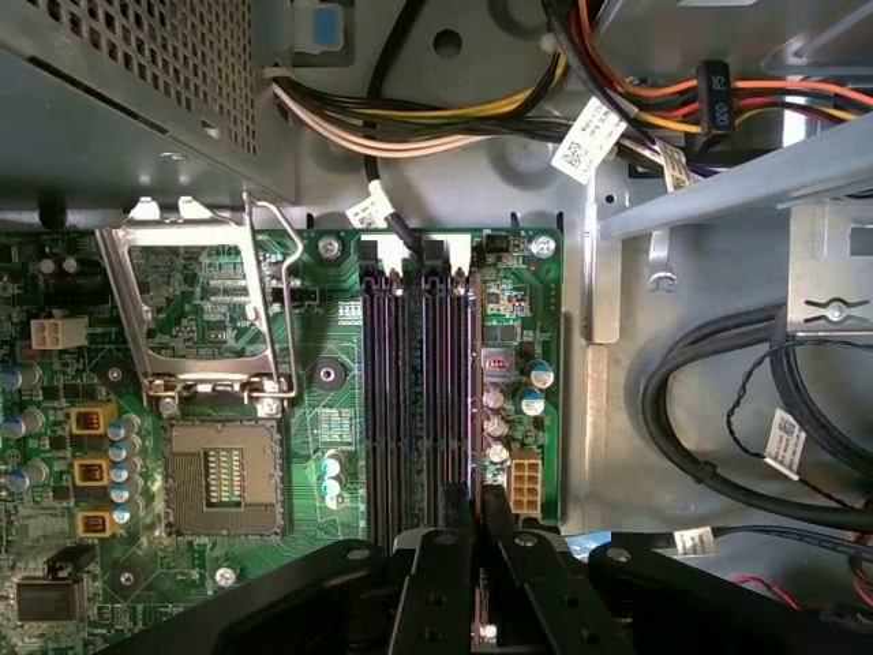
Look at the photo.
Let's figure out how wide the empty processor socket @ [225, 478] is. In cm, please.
Roughly 4.0 cm.
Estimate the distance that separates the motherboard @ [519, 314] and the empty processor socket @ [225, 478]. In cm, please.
Roughly 11.8 cm.
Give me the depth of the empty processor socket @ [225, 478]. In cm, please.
Roughly 18.9 cm.
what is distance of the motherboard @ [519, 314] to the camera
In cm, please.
Roughly 18.4 cm.
